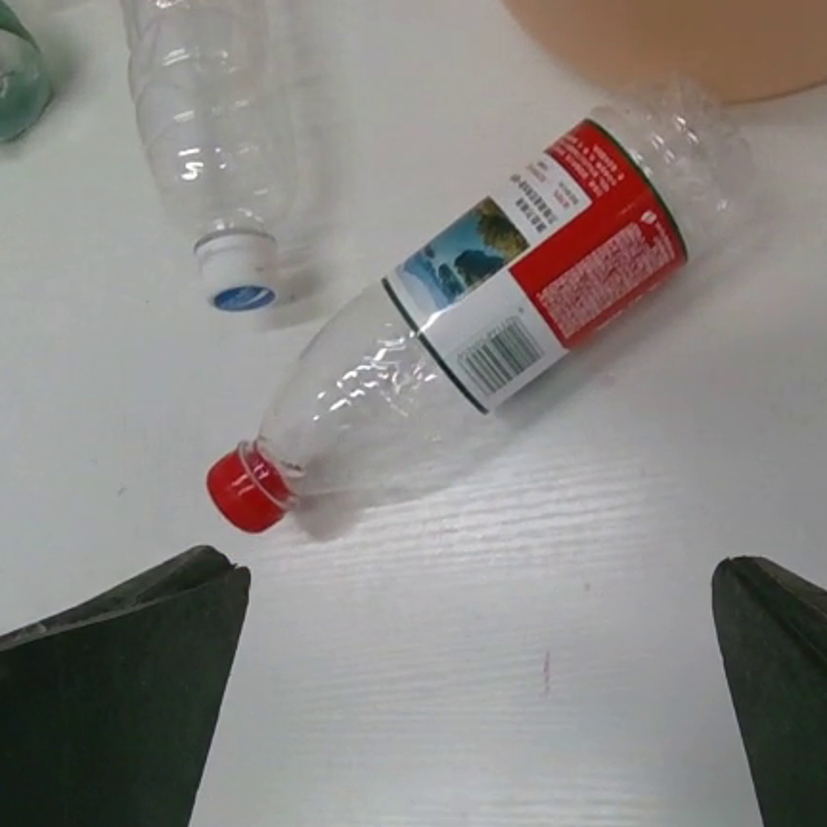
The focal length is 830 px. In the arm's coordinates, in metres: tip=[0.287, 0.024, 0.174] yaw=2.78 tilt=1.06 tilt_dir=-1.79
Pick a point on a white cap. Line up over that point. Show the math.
White cap: pixel (240, 253)
Spot straight below the gripper: (596, 579)
Error right in the image ≈ -0.132 m
Error up in the image ≈ 0.126 m
Image right, in the arm's axes = (cos(yaw), sin(yaw)) = (cos(2.78), sin(2.78)) = (-0.935, 0.354)
Image up, in the arm's axes = (-sin(yaw), cos(yaw)) = (-0.354, -0.935)
Move = error right × image right + error up × image up = -0.132 × (-0.935, 0.354) + 0.126 × (-0.354, -0.935) = (0.079, -0.165) m
Goal = tip + move = (0.287, 0.024) + (0.079, -0.165) = (0.366, -0.141) m
Distance to move = √(0.079² + (-0.165)²) = 0.183 m
Lined up before moving (within 0.02 m)? 0.183 ≥ 0.02, so no
